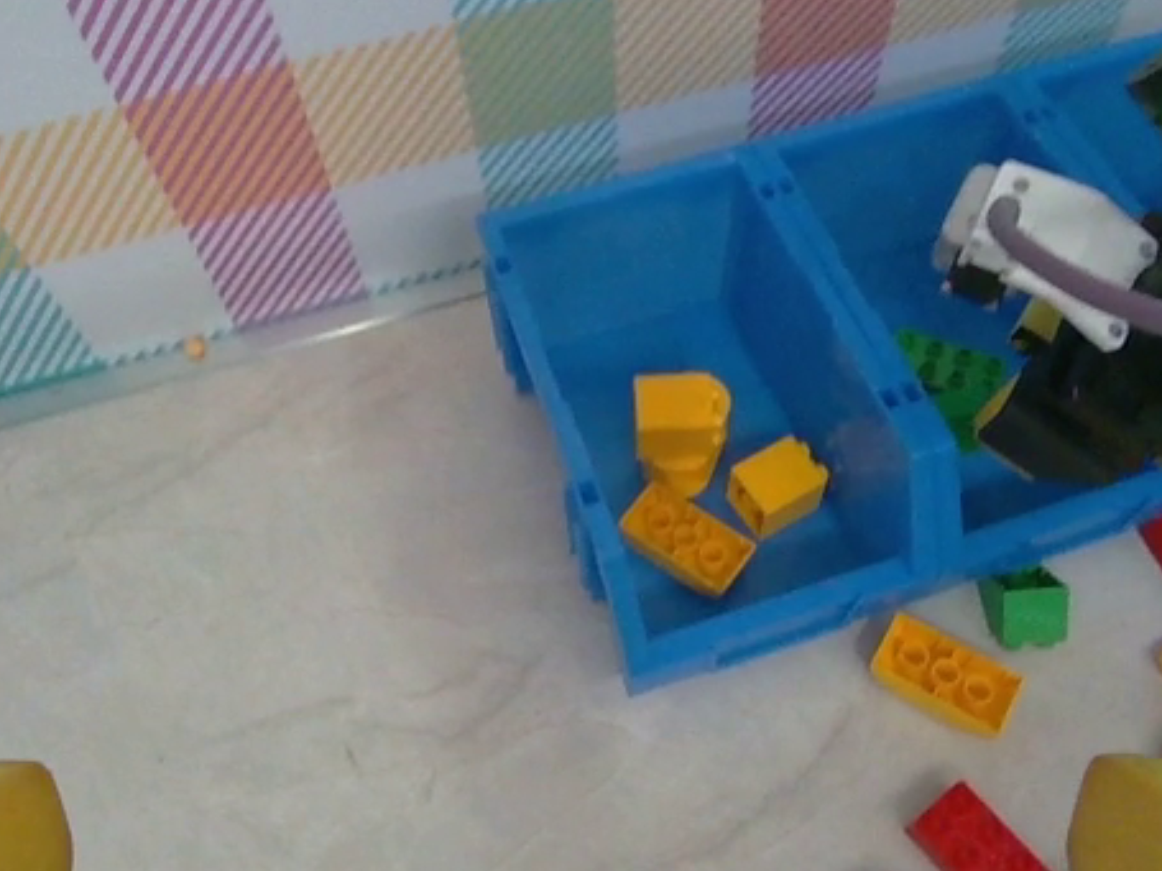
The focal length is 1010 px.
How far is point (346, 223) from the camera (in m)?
0.608
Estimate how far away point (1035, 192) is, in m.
0.390
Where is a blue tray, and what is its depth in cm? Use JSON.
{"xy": [762, 264], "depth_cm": 53.1}
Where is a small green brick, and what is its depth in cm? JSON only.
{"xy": [1027, 604], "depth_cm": 48.2}
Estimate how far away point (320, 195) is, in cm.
58.6
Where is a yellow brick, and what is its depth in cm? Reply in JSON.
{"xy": [665, 527], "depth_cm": 52.1}
